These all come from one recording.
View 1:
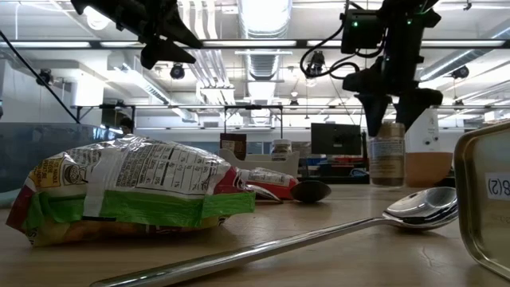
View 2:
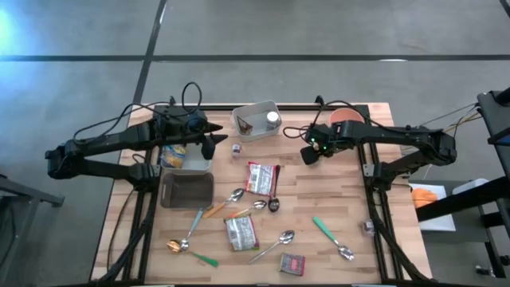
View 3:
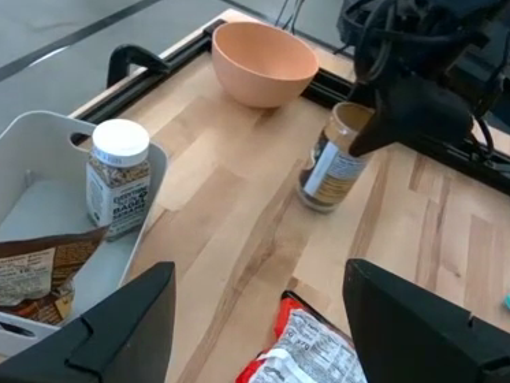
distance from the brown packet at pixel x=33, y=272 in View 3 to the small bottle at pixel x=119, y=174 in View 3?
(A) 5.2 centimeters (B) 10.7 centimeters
B
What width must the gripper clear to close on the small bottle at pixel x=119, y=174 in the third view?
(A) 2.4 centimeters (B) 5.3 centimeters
B
